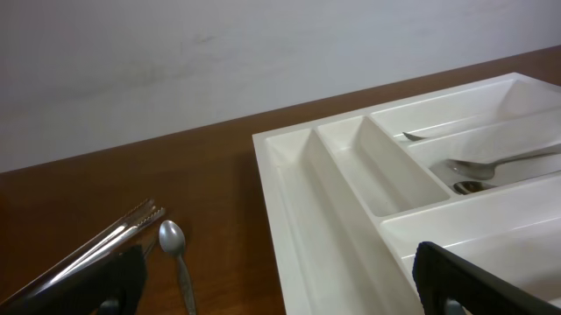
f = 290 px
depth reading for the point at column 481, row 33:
61.5cm
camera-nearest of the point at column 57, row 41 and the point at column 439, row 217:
the point at column 439, row 217
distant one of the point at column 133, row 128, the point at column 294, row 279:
the point at column 133, row 128
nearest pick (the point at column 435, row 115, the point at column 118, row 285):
the point at column 118, row 285
